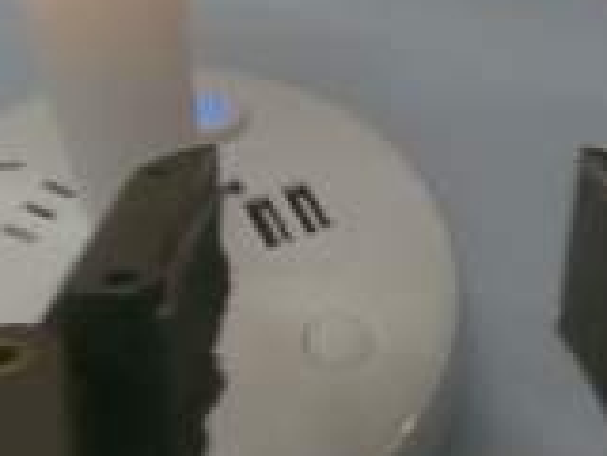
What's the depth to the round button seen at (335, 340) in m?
The scene depth at the round button seen at (335, 340) is 0.150 meters.
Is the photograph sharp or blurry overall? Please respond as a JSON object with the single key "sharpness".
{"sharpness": "blurry"}
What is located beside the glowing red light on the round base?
The glowing light on the base is blue rather than red, and a pale upright column stands beside it.
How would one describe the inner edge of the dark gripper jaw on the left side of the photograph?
The inner edge of the left jaw appears jagged and uneven along its lower portion.
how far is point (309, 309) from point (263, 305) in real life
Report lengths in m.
The distance separating point (263, 305) and point (309, 309) is roughly 0.008 meters.
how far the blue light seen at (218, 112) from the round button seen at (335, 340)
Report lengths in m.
The direct distance between the blue light seen at (218, 112) and the round button seen at (335, 340) works out to 0.063 meters.
